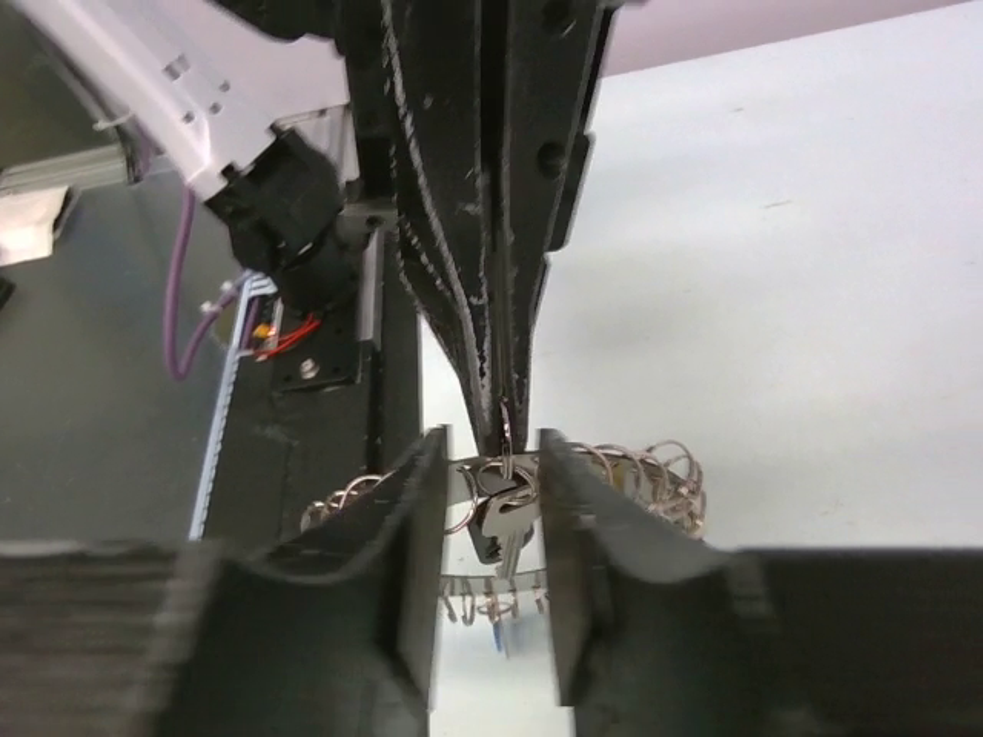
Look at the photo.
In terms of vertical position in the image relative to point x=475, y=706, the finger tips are further up.
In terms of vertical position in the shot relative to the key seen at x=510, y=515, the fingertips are further up.
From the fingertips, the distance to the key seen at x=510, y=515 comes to 4.2 cm.
